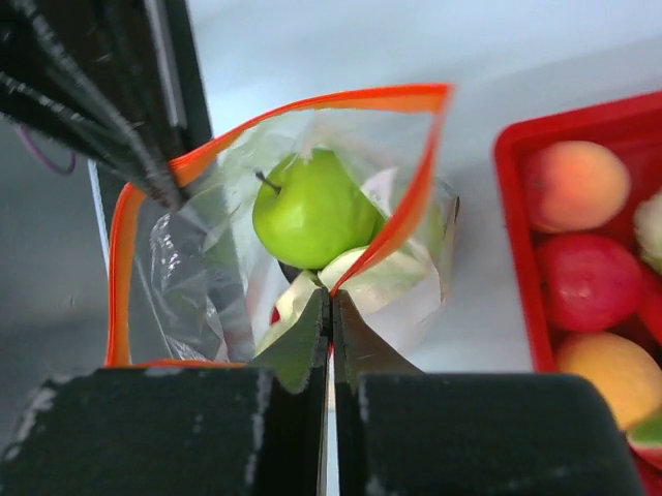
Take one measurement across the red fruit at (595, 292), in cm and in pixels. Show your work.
Physical size ~ 7.3 cm
Edges: (585, 234), (602, 328)
Size in pixels = sqrt((602 - 585)**2 + (328 - 234)**2) = 96 px
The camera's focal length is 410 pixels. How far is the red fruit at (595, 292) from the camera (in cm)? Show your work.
Distance from the camera = focal length * physical size / size in pixels = 410 * 7.3 / 96 = 31.2 cm
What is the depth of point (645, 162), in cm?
34.6
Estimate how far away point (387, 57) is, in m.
0.41
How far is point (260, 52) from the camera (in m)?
0.45
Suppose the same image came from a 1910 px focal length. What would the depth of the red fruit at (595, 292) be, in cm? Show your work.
Distance from the camera = focal length * physical size / size in pixels = 1910 * 7.3 / 96 = 145.2 cm
